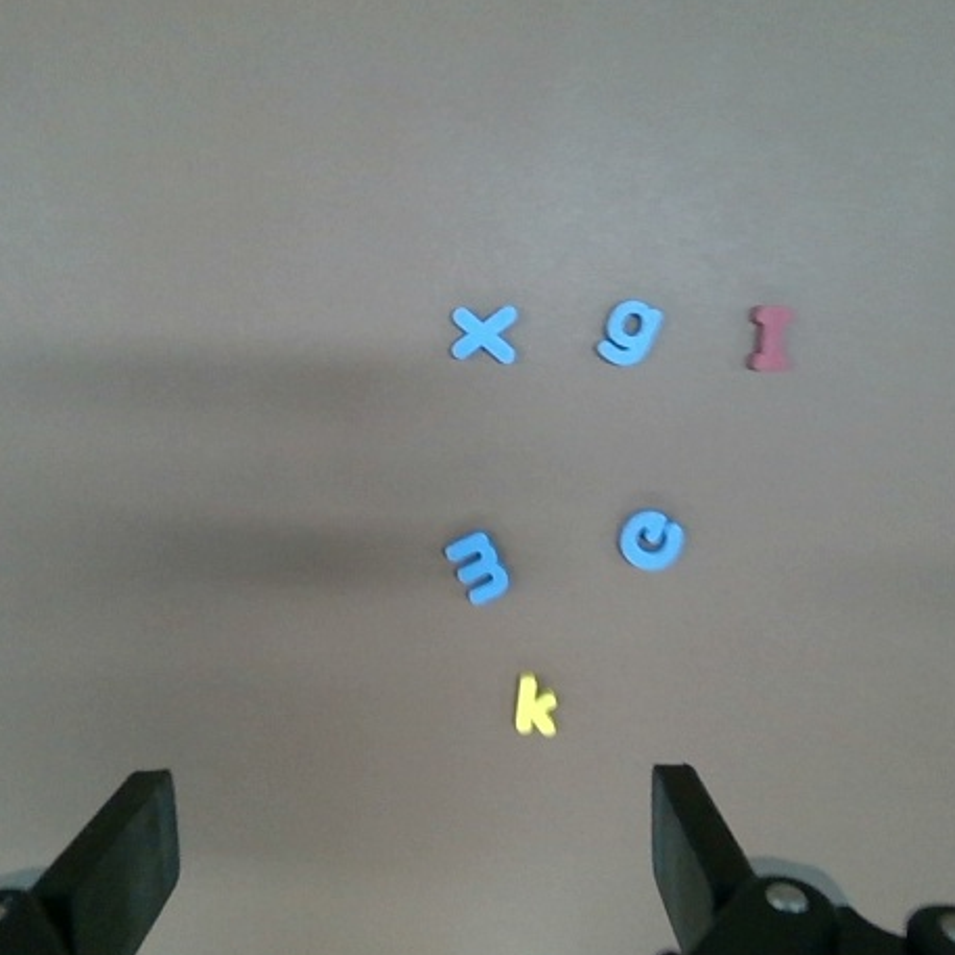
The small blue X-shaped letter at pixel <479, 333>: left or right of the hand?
right

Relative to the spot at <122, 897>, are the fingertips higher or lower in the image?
Higher.

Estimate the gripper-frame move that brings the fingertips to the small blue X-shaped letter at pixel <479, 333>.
Right by 1.9 cm, up by 10.7 cm and forward by 26.2 cm.

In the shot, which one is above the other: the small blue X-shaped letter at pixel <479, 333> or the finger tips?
The small blue X-shaped letter at pixel <479, 333>.

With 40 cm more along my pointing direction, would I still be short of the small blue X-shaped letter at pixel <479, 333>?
No.

